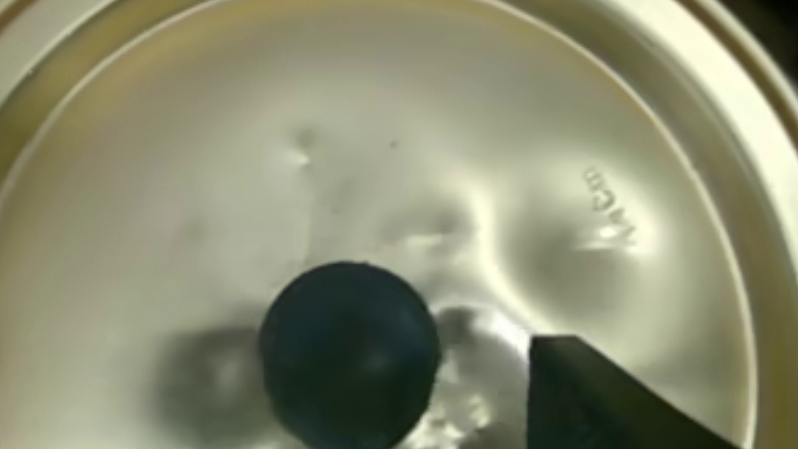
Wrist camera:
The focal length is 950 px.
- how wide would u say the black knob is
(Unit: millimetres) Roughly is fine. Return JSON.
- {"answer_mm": 25}
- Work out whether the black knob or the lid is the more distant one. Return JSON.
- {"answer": "lid"}
